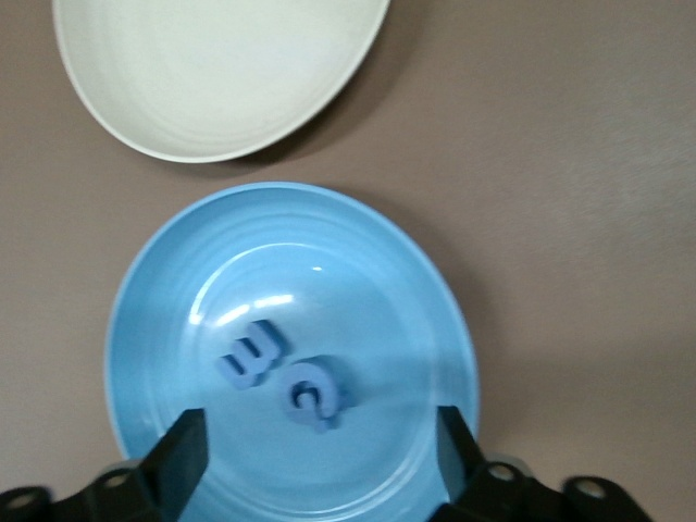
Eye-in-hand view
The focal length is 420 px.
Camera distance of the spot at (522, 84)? 20.0 centimeters.
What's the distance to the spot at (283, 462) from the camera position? 23.1 centimeters.
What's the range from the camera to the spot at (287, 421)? 23.0 centimeters.
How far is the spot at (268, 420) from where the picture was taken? 23.3 centimeters.
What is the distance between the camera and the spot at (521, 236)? 20.1 centimeters.
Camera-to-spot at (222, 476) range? 23.6 centimeters.
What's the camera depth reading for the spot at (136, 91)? 24.9 centimeters.
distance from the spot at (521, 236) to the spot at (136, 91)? 23.3 centimeters.
